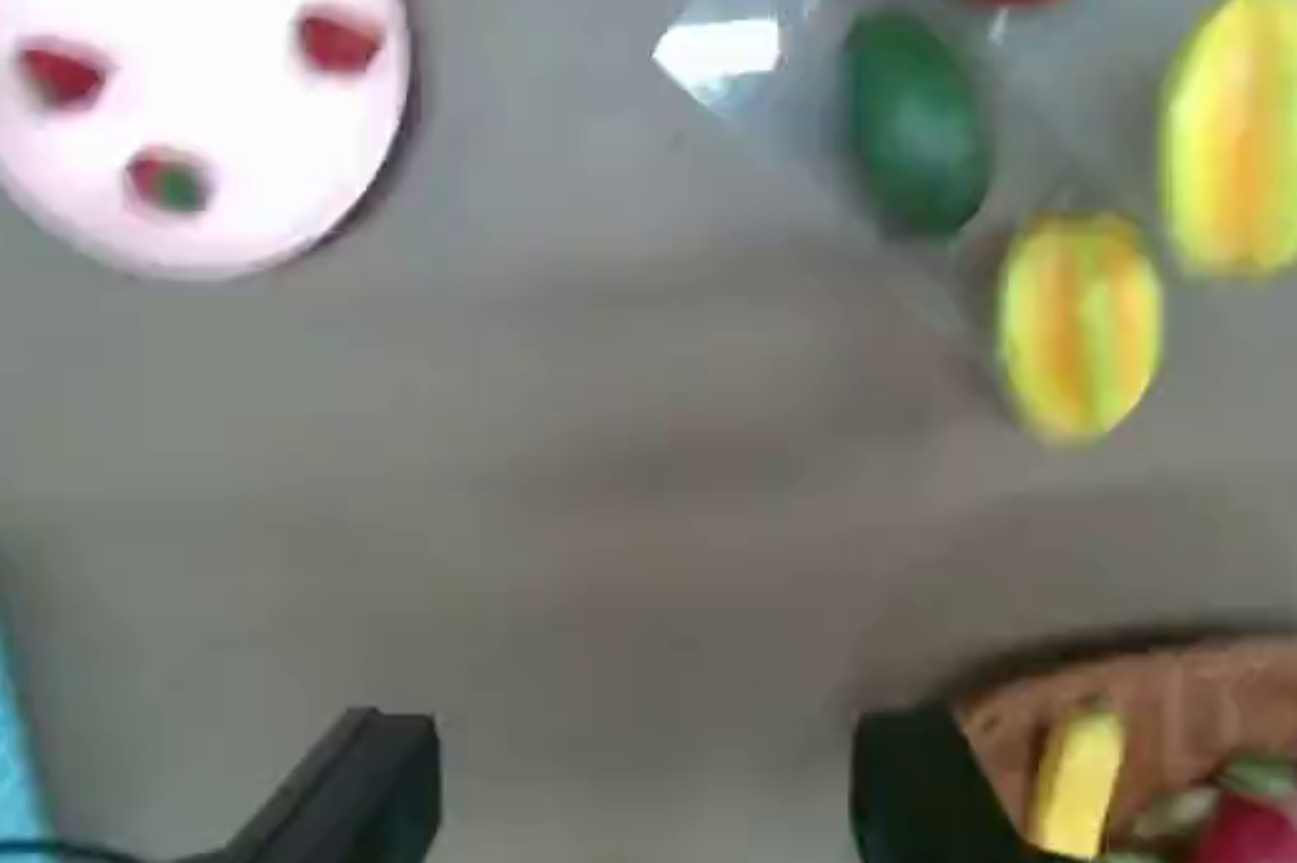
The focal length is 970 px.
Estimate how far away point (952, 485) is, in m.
0.535
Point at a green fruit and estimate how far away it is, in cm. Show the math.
Position in the image: (921, 146)
Edges: (882, 13), (946, 235)
Size in the image = √((946 − 882)² + (235 − 13)²) = 231 px
Actual size ≈ 9.6 cm
Depth = focal length × actual size / size in the image = 970 × 9.6 / 231 = 40.3 cm
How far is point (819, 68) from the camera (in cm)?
46.7
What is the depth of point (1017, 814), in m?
0.564
